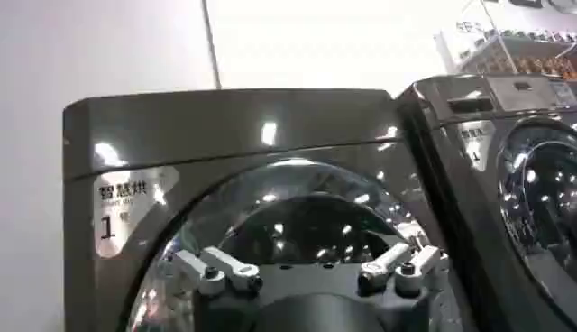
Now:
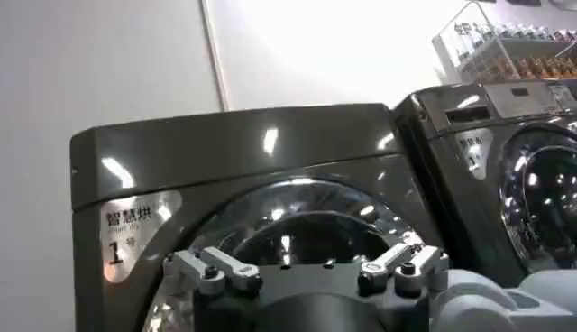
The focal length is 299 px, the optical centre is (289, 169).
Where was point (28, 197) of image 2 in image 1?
[18, 176]
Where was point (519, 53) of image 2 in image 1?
[520, 53]
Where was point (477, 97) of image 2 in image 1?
[480, 89]
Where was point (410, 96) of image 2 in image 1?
[413, 85]
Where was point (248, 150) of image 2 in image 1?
[247, 129]
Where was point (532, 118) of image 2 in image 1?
[533, 113]
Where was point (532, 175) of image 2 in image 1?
[531, 171]
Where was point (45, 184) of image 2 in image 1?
[36, 164]
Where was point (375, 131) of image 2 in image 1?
[377, 117]
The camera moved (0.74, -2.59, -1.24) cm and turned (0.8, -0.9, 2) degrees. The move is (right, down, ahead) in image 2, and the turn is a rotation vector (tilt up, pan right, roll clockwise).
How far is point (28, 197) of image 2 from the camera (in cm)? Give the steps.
Same point in image 1: (18, 176)
Lens distortion: small
Corrected for the turn = (18, 176) rotated by (-0.8, 0.9, -2) degrees = (27, 189)
Shift in y = 189 - 197 = -8 px, too small to triangulate
Estimated depth ≈ 100.9 cm
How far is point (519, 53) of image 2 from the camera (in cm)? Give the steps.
Same point in image 1: (520, 53)
Lens distortion: small
Corrected for the turn = (520, 53) rotated by (-0.8, 0.9, -2) degrees = (522, 48)
Shift in y = 48 - 53 = -5 px, too small to triangulate
Estimated depth ≈ 174.2 cm
